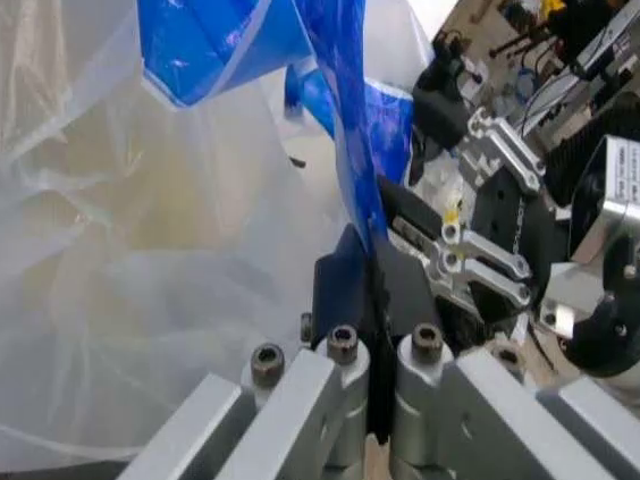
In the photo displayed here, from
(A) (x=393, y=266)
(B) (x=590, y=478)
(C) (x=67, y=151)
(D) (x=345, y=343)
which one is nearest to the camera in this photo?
(B) (x=590, y=478)

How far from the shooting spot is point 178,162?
34.4 cm

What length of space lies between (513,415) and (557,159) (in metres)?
2.02

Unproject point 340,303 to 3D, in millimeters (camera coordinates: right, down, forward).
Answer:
(6, 14, 106)

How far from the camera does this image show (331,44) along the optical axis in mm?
117

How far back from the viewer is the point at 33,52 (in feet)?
0.75

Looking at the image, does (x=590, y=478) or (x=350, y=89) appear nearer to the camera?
(x=590, y=478)

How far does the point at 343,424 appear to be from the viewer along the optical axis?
0.09m

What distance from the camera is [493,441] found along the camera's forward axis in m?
0.07

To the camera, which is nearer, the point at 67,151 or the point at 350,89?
the point at 350,89

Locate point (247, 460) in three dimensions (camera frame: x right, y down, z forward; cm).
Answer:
(-1.2, 2.7, 6.0)

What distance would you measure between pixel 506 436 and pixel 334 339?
0.132ft

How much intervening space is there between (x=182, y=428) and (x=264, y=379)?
21 mm

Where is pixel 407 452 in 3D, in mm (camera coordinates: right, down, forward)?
(22, 40, 91)

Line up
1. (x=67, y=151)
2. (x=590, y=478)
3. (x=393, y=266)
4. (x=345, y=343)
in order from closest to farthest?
(x=590, y=478) < (x=345, y=343) < (x=393, y=266) < (x=67, y=151)

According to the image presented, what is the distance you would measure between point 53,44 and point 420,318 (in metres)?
0.26

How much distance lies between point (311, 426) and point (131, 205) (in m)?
0.32

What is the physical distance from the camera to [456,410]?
75 millimetres

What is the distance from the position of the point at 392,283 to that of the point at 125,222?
12.34 inches

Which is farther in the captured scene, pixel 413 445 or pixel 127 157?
pixel 127 157

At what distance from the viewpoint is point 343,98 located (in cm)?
12.0

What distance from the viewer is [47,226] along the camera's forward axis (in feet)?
0.99

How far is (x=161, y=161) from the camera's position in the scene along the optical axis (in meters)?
0.33
